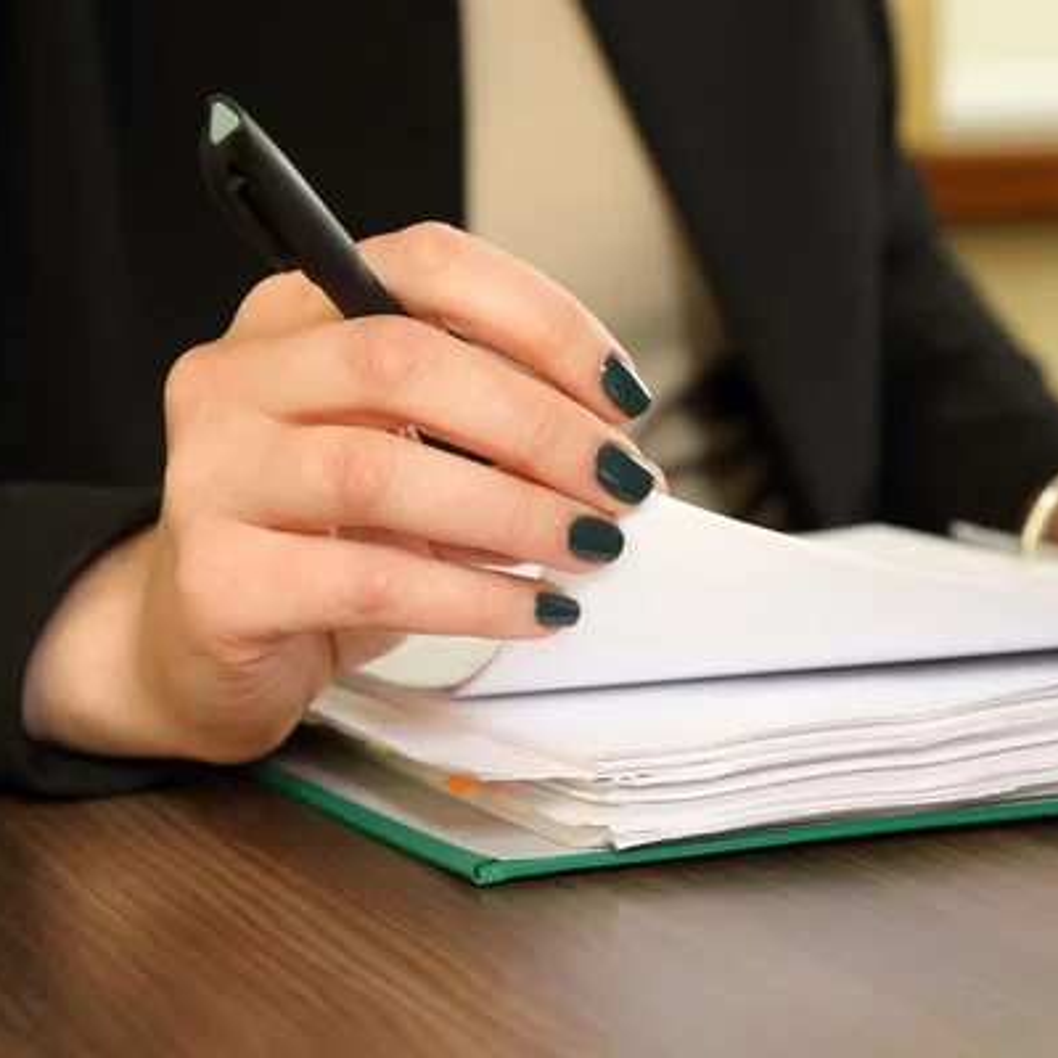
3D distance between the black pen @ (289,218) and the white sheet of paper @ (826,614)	15.4 centimetres
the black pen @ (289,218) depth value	66.2 centimetres
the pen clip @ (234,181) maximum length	3.9 centimetres
